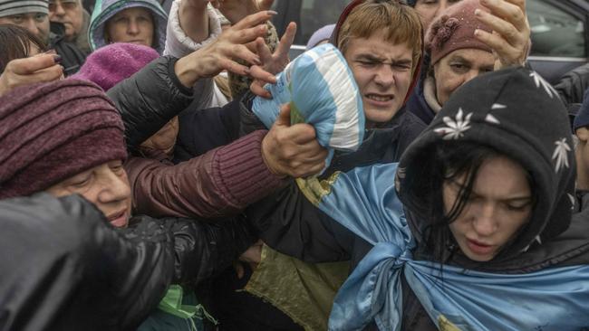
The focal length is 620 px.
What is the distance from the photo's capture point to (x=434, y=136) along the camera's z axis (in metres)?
1.40

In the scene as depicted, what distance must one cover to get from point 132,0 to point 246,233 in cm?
189

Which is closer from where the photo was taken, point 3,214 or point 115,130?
point 3,214

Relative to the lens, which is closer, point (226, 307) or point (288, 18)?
point (226, 307)

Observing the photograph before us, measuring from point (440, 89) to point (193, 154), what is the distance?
104 cm

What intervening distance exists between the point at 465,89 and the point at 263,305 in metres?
1.00

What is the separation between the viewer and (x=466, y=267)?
60.1 inches

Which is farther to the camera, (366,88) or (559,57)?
(559,57)

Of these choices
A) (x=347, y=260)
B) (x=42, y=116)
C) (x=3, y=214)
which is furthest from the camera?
(x=347, y=260)

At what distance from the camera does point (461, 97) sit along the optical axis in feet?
4.69

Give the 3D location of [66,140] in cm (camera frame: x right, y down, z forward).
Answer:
(-50, -5, 135)

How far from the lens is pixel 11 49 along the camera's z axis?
7.57 ft

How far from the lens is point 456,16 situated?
2.44 m

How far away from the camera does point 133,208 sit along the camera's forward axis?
5.51 ft

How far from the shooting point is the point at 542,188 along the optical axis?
1327 mm

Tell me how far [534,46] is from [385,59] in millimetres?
3087

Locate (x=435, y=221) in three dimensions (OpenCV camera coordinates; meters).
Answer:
(0.35, 0.14, 1.52)

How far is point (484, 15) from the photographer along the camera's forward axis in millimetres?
1591

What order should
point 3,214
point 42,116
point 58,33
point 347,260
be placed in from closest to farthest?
1. point 3,214
2. point 42,116
3. point 347,260
4. point 58,33

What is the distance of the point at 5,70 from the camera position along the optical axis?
64.3 inches

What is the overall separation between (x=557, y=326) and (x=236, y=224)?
891mm

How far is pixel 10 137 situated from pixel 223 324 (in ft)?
3.69

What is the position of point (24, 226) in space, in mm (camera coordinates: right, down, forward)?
(-384, 87, 878)
